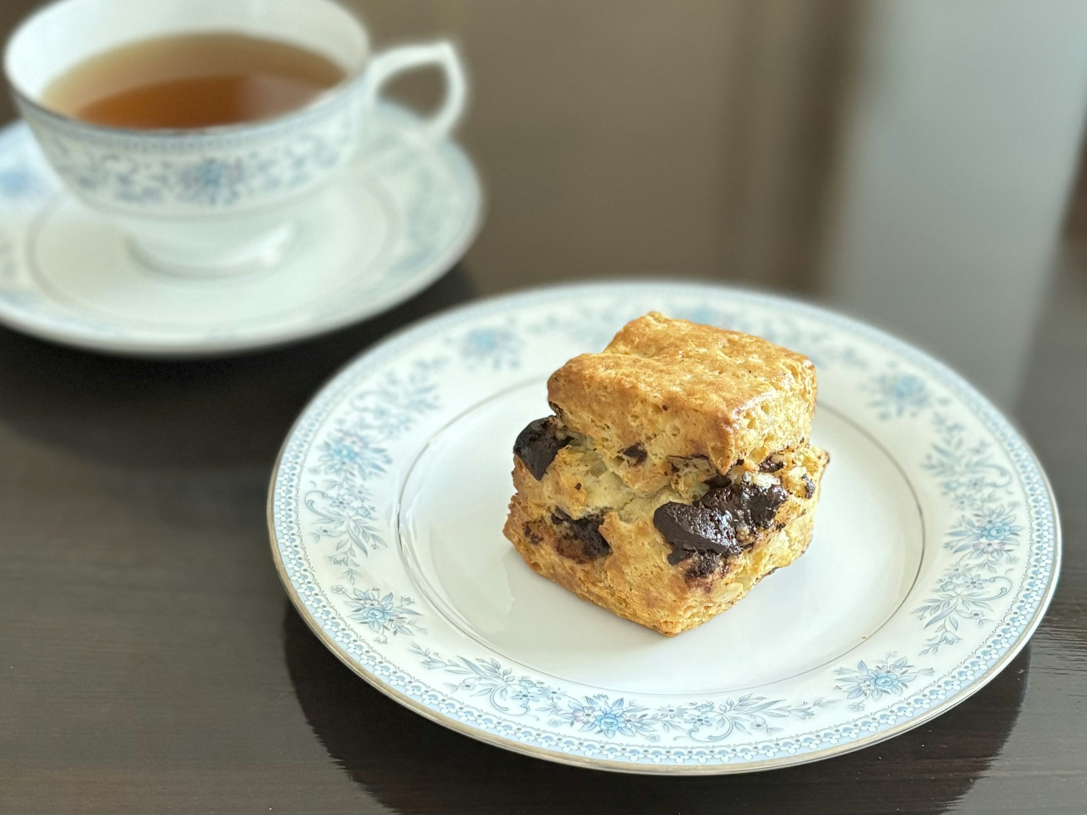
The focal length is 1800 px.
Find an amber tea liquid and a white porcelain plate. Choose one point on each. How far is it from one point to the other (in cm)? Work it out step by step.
Amber tea liquid: at (191, 81), depth ≈ 50.7 cm
White porcelain plate: at (600, 674), depth ≈ 36.2 cm
Gap across the image ≈ 18.3 cm
Depth gap = 50.7 − 36.2 = 14.5 cm
Straight-line distance = √(gap across the image² + depth gap²) = √(18.3² + 14.5²) = 23.3 cm
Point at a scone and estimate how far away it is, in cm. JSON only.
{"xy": [670, 473], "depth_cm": 36.6}
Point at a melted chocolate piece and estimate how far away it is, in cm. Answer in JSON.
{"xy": [716, 522], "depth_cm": 36.1}
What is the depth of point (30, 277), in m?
0.49
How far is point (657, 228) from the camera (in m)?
0.54
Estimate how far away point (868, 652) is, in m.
0.36
